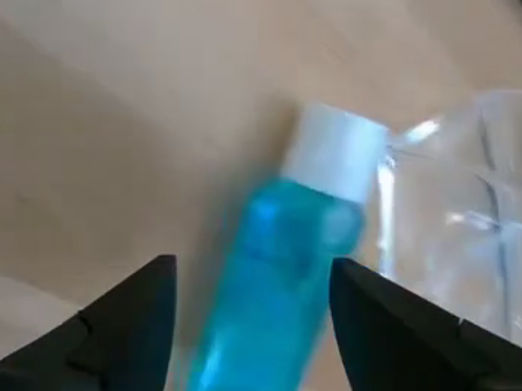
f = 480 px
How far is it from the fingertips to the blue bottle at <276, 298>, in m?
Estimated at 0.010 m.
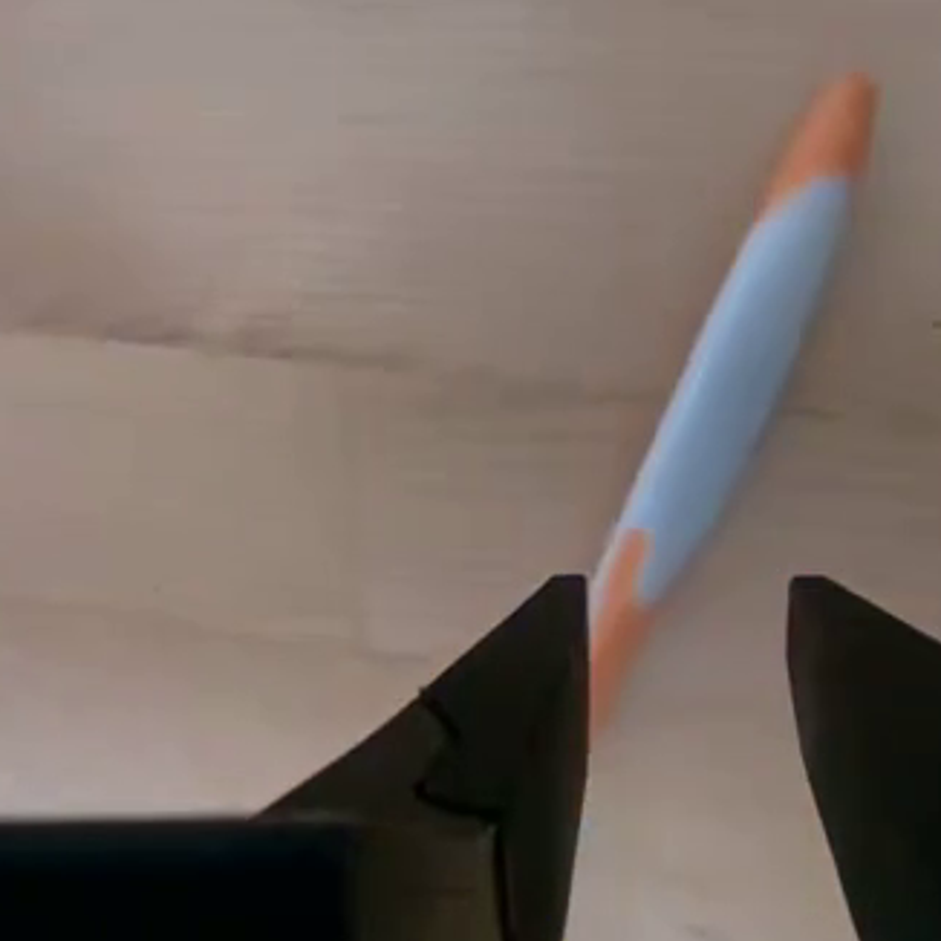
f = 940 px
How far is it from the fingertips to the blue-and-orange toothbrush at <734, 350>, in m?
Estimated at 0.036 m.
